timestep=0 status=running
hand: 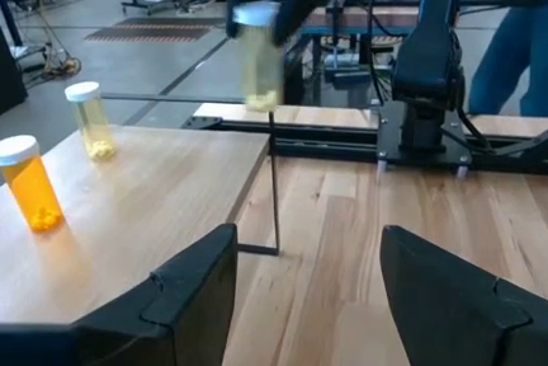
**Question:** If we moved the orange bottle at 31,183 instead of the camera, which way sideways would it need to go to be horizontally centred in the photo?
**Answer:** Right

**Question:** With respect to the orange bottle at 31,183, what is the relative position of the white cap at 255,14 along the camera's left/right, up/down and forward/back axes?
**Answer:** 5.8 in right; 3.1 in up; 2.8 in back

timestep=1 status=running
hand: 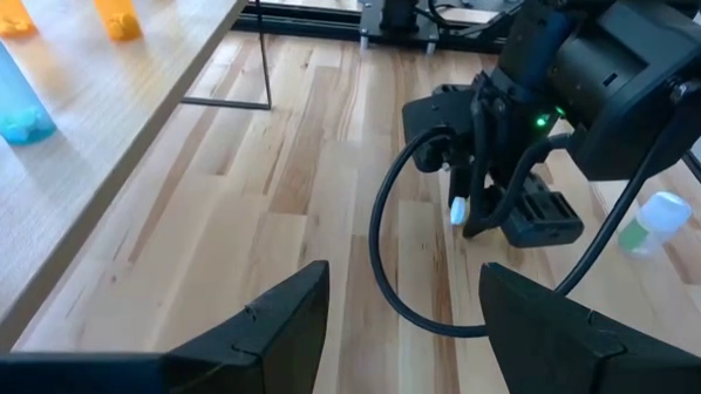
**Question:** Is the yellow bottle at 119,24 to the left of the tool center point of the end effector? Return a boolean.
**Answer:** True

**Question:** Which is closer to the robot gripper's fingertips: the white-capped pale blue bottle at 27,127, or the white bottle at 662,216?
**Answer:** The white-capped pale blue bottle

